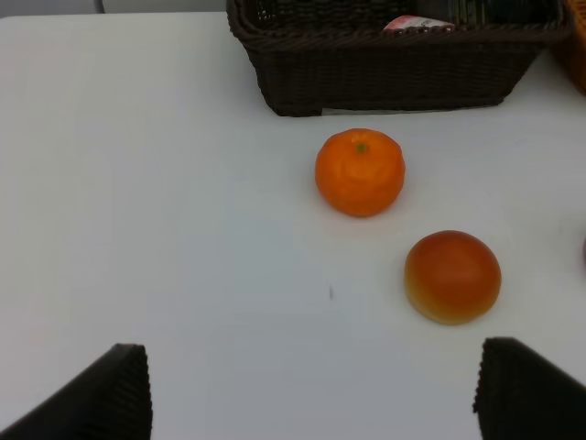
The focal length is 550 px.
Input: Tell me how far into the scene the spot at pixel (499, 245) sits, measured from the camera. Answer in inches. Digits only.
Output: 16.6
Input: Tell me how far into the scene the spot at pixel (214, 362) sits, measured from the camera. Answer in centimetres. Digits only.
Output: 36.2
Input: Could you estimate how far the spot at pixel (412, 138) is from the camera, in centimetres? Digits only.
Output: 48.9
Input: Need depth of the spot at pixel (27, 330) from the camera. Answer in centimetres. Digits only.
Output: 37.2
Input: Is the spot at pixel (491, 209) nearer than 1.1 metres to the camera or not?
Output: Yes.
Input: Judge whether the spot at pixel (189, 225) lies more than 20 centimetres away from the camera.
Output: Yes.
